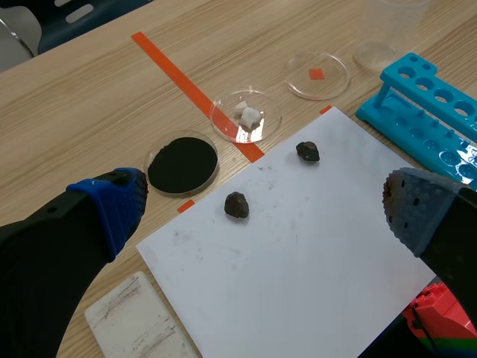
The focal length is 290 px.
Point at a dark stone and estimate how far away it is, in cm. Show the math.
Position in the image: (235, 206)
Edges: (236, 192), (236, 217)
Size in the image = 217 - 192 = 25 px
Real size ~ 2.7 cm
Distance from the camera = focal length * real size / size in the image = 290 * 2.7 / 25 = 31.3 cm
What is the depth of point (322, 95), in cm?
39.8
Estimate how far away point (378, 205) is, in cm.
31.6
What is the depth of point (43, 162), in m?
0.372
